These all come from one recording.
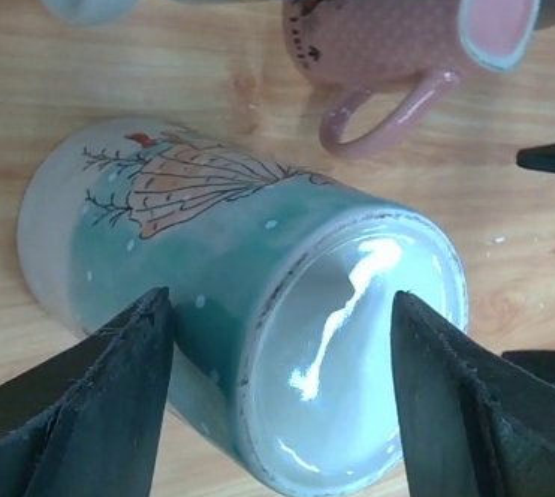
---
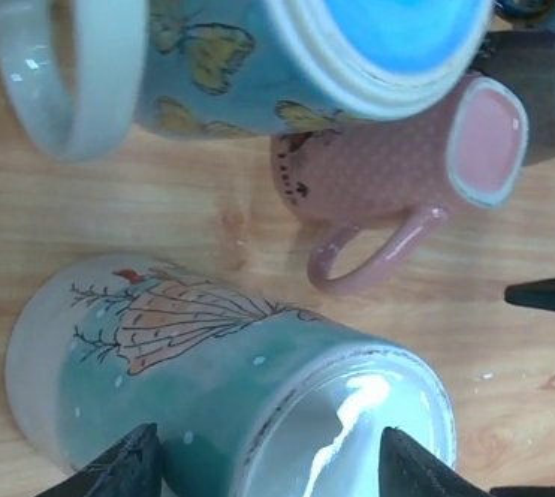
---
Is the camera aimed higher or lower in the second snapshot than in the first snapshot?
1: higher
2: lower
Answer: 1
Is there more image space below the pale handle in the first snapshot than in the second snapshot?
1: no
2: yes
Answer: 2
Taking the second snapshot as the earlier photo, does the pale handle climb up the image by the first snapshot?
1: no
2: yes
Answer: 2
